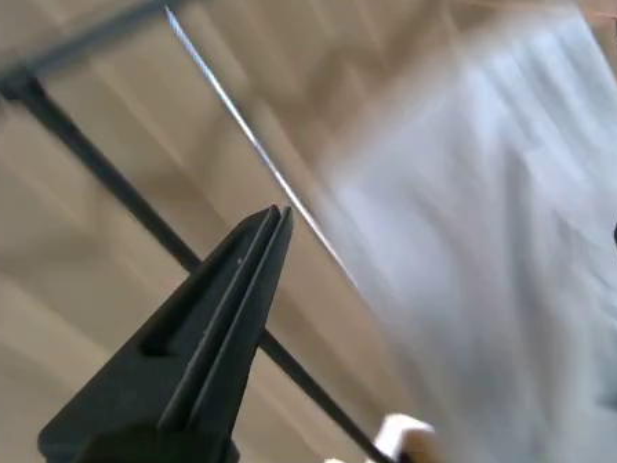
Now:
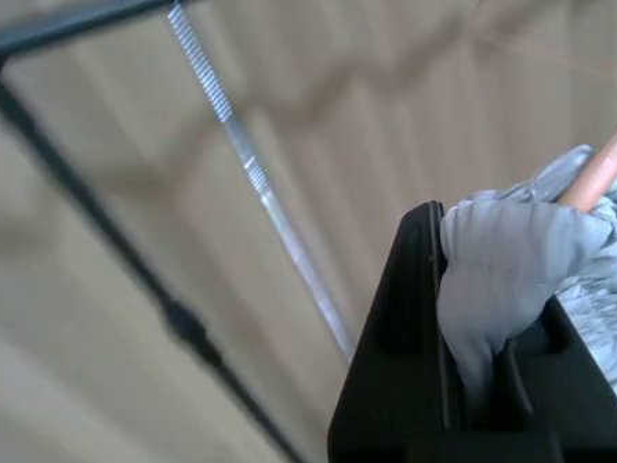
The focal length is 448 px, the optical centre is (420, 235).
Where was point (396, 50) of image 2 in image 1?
[382, 29]
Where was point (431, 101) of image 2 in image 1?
[423, 73]
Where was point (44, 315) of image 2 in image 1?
[111, 311]
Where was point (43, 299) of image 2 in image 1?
[108, 296]
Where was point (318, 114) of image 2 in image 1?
[319, 100]
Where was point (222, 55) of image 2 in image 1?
[226, 59]
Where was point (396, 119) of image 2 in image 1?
[393, 95]
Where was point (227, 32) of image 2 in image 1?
[226, 38]
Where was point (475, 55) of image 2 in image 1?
[458, 23]
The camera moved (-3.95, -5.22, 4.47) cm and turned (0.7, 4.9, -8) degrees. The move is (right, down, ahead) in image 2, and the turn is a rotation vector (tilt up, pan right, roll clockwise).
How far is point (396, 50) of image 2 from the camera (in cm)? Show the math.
Same point in image 1: (382, 29)
Lens distortion: small
Corrected for the turn = (382, 29) rotated by (-0.7, -4.9, 8) degrees = (372, 28)
Parallax in x = 372 − 396 = -24 px
Pixels from centre = 372 − 420 = -48 px
Depth = (focal length × move right − pixels from centre × move ahead) ÷ parallax = (448 × (-3.95) − (-48) × 4.47) ÷ (-24) = (-1769.6 − (-214.56)) ÷ (-24) = -1555.04 ÷ (-24) = 64.8 cm
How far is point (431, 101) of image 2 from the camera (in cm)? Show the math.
Same point in image 1: (423, 73)
Lens distortion: small
Corrected for the turn = (423, 73) rotated by (-0.7, -4.9, 8) degrees = (407, 78)
Parallax in x = 407 − 431 = -24 px
Pixels from centre = 407 − 420 = -13 px
Depth = (focal length × move right − pixels from centre × move ahead) ÷ parallax = (448 × (-3.95) − (-13) × 4.47) ÷ (-24) = (-1769.6 − (-58.11)) ÷ (-24) = -1711.49 ÷ (-24) = 71.3 cm
